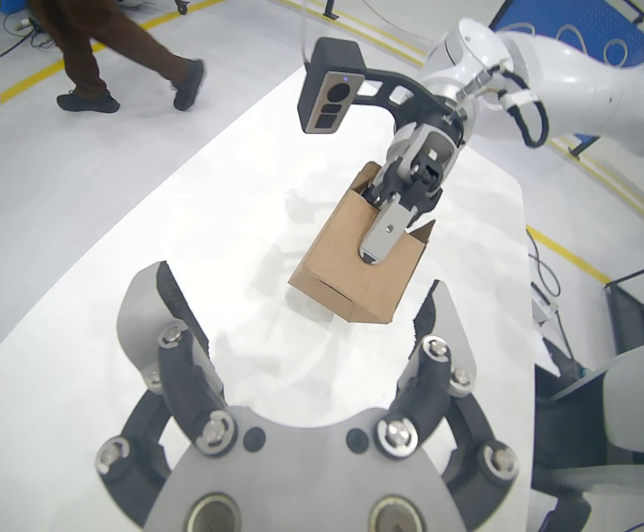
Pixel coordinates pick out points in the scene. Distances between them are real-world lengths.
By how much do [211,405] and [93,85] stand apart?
161.0 cm

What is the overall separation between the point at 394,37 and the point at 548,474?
10.811 ft

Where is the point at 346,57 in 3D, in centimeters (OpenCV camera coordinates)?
(2.7, -14.7, 15.9)

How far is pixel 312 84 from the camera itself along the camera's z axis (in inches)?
7.02

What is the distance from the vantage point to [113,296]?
0.756 ft

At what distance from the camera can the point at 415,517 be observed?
4.3 cm

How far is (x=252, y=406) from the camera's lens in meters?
0.221

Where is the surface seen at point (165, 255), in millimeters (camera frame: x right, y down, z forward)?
(-158, -17, 264)

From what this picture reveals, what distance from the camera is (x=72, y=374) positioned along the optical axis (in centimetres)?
19.0

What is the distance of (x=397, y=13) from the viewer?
205.9 centimetres

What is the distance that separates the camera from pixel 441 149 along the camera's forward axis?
188mm

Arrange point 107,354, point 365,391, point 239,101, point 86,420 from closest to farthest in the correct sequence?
point 86,420, point 107,354, point 365,391, point 239,101

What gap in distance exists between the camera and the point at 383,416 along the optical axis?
60 millimetres

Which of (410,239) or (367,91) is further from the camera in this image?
(367,91)

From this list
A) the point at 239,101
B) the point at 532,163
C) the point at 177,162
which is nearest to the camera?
the point at 177,162

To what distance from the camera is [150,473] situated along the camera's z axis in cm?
6.1

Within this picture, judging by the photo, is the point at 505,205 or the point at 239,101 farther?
the point at 239,101

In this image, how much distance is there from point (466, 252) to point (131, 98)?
1.672 metres

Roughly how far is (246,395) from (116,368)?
0.383 feet

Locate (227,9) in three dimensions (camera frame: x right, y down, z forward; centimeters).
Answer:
(-67.5, -219.0, 186.0)

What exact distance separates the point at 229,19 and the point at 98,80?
1.399 metres

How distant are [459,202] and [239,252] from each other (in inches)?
16.94

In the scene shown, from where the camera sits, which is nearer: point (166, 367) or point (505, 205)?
point (166, 367)
